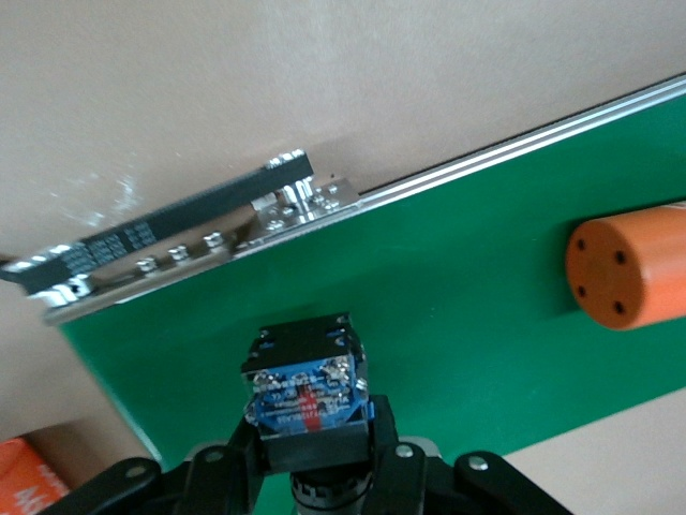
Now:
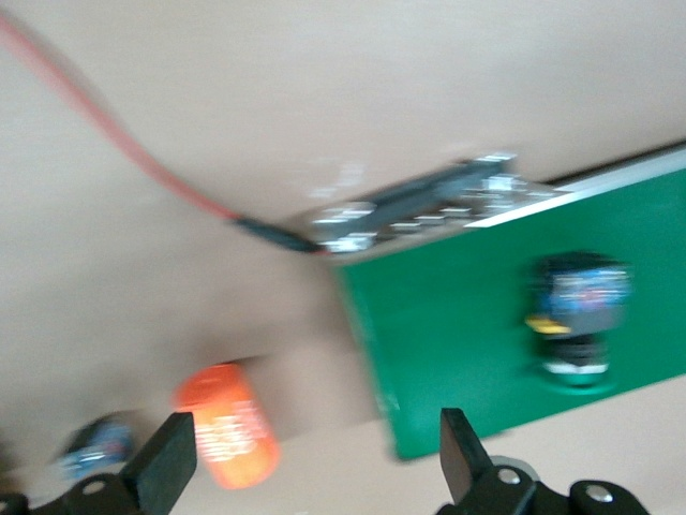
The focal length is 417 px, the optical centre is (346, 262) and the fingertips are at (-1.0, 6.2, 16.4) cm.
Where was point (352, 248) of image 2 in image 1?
[61, 302]
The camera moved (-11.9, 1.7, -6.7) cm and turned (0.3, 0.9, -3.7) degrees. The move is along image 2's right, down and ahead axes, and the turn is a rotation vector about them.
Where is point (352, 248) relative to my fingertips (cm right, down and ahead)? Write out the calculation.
In image 1: (61, 302)
Lens distortion: small
With the camera's turn undone = (61, 302) rotated by (-0.3, -0.9, 3.7) degrees = (49, 286)
Shift in x = 49 − 352 = -303 px
Pixels from centre = 49 − 346 = -297 px
Depth = (focal length × move right − pixels from centre × move ahead) ÷ shift = (417 × (-11.9) − (-297) × (-6.7)) ÷ (-303) = (-4962.3 − 1989.9) ÷ (-303) = -6952.2 ÷ (-303) = 22.9 cm
Right of the camera = (x − centre x) × depth ÷ focal length = (352 − 346) × 22.9 ÷ 417 = 0.3 cm
Down from the camera = (y − centre y) × depth ÷ focal length = (248 − 262) × 22.9 ÷ 417 = -0.8 cm
From the fingertips = (right, down, depth) − fingertips = (0.3, -0.8, 22.9) − (-1.0, 6.2, 16.4) = (1.3, -7.0, 6.5) cm
Between the fingers? no
